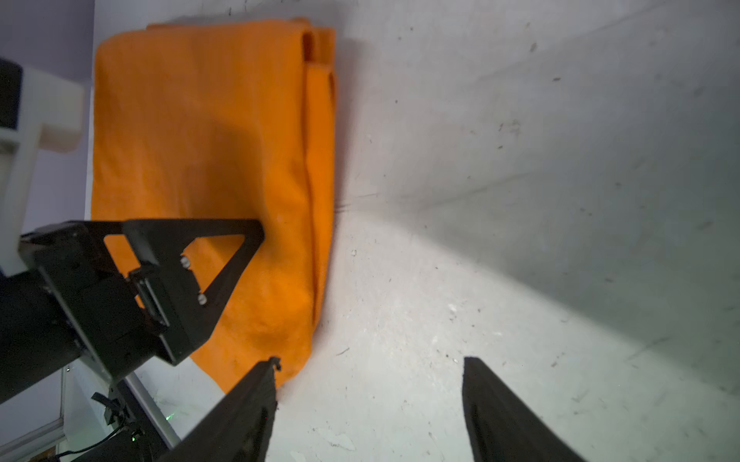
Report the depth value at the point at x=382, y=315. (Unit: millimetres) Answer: Around 167 mm.
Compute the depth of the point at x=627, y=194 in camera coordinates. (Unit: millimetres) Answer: Around 109 mm.
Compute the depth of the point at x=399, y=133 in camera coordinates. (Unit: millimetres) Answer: Around 153 mm.
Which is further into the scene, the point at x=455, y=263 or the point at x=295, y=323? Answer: The point at x=295, y=323.
